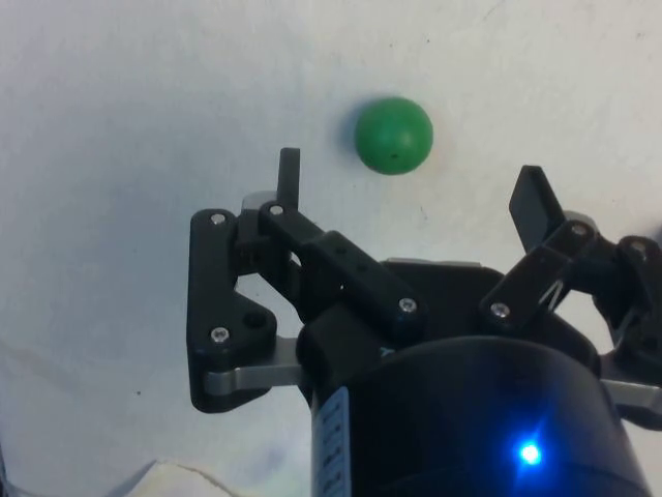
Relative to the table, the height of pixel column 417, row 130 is 0.035 m.
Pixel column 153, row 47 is 0.000 m above the table.
